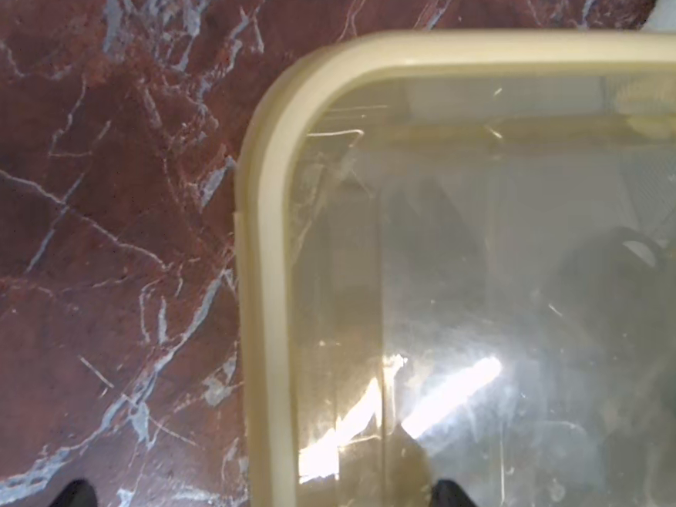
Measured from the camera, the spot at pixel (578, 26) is 18.9 cm away.
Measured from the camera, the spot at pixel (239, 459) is 16.4 cm away.
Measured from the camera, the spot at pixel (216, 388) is 15.7 cm away.
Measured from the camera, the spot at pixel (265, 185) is 8.2 cm away.
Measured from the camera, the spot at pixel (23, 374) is 13.4 cm away.
